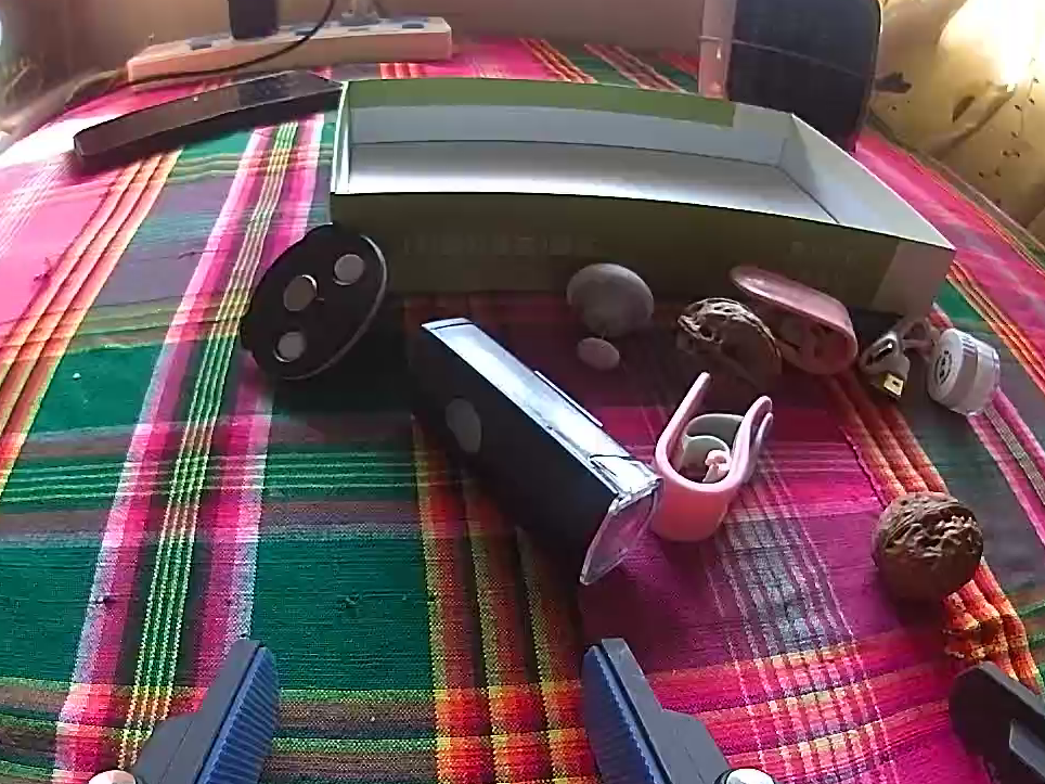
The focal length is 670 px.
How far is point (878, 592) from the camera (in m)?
0.136
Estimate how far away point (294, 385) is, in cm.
18.1
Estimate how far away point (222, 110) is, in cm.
32.3
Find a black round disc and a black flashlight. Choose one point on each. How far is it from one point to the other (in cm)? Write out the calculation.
Black round disc: pixel (317, 304), depth ≈ 17.2 cm
Black flashlight: pixel (526, 445), depth ≈ 13.4 cm
Gap in the image plane ≈ 6.4 cm
Depth gap = 17.2 − 13.4 = 3.8 cm
Straight-line distance = √(gap in the image plane² + depth gap²) = √(6.4² + 3.8²) = 7.4 cm
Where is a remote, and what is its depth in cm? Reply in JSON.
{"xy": [206, 119], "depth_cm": 31.4}
